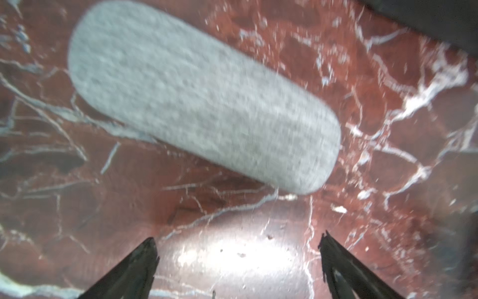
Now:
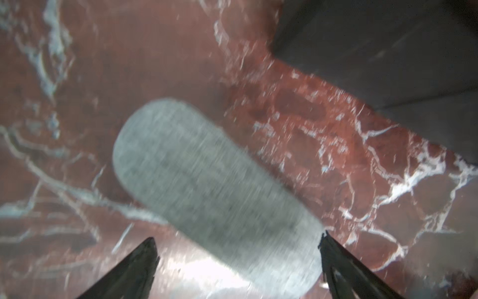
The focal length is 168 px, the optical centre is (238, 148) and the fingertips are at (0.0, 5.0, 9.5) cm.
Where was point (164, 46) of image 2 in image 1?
out of view
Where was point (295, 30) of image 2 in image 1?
out of view
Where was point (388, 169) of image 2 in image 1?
[400, 80]
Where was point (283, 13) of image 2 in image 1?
out of view
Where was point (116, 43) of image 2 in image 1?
out of view
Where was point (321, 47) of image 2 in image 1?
out of view
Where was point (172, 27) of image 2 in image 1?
out of view
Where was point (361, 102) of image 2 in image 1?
[360, 4]
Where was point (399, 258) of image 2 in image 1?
[421, 180]
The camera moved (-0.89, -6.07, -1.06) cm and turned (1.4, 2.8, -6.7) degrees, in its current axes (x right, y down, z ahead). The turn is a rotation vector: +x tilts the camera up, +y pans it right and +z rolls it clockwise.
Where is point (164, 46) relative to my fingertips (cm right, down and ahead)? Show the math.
Same point in image 1: out of view, so can't triangulate
Depth by eye ~ 12.3 cm
Right of the camera ~ -5.4 cm
Down from the camera ~ -7.0 cm
Offset = (right, down, depth) - fingertips = (-5.4, -7.0, 12.3) - (0.0, 5.0, 9.5) = (-5.4, -12.0, 2.8) cm
Between the fingers? no
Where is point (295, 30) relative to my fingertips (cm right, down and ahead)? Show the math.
Same point in image 1: out of view, so can't triangulate
Depth by eye ~ 10.8 cm
Right of the camera ~ 3.7 cm
Down from the camera ~ -7.1 cm
Offset = (right, down, depth) - fingertips = (3.7, -7.1, 10.8) - (0.0, 5.0, 9.5) = (3.7, -12.1, 1.3) cm
Between the fingers? no
